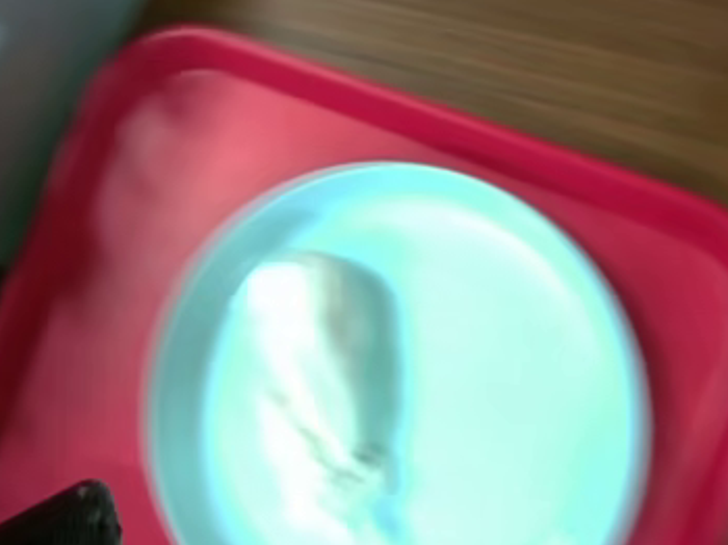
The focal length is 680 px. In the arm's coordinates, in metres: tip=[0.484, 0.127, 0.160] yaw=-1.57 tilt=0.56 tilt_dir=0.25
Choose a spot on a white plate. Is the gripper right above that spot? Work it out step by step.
White plate: at (523, 398)
Spot straight below the gripper: (507, 412)
Offset right in the picture ≈ 0.005 m
Offset up in the picture ≈ 0.005 m
Picture right, in the arm's axes = (cos(yaw), sin(yaw)) = (cos(-1.57), sin(-1.57)) = (0.001, -1.000)
Picture up, in the arm's axes = (-sin(yaw), cos(yaw)) = (1.000, 0.001)
Move = offset right * picture right + offset up * picture up = 0.005 * (0.001, -1.000) + 0.005 * (1.000, 0.001) = (0.005, -0.005) m
Goal = tip + move = (0.484, 0.127) + (0.005, -0.005) = (0.489, 0.122) m
Distance to move = sqrt(0.005^2 + (-0.005)^2) = 0.007 m
Lined up (within 0.02 m)? 0.007 < 0.02, so yes
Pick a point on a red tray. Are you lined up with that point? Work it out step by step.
Red tray: at (213, 117)
Spot straight below the gripper: (507, 412)
Offset right in the picture ≈ -0.127 m
Offset up in the picture ≈ 0.122 m
Picture right, in the arm's axes = (cos(yaw), sin(yaw)) = (cos(-1.57), sin(-1.57)) = (0.001, -1.000)
Picture up, in the arm's axes = (-sin(yaw), cos(yaw)) = (1.000, 0.001)
Move = offset right * picture right + offset up * picture up = -0.127 * (0.001, -1.000) + 0.122 * (1.000, 0.001) = (0.122, 0.127) m
Goal = tip + move = (0.484, 0.127) + (0.122, 0.127) = (0.606, 0.254) m
Distance to move = sqrt(0.122^2 + 0.127^2) = 0.176 m
Lined up (within 0.02 m)? 0.176 >= 0.02, so no
